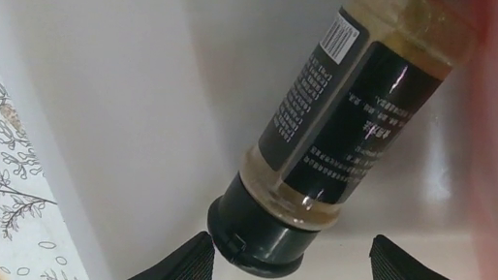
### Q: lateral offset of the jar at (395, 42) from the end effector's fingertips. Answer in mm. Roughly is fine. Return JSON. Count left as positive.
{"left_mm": -27}

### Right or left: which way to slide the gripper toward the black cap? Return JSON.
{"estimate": "left"}

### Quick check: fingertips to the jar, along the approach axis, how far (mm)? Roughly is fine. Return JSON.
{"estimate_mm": 14}

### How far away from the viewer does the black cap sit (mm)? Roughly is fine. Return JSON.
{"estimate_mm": 134}

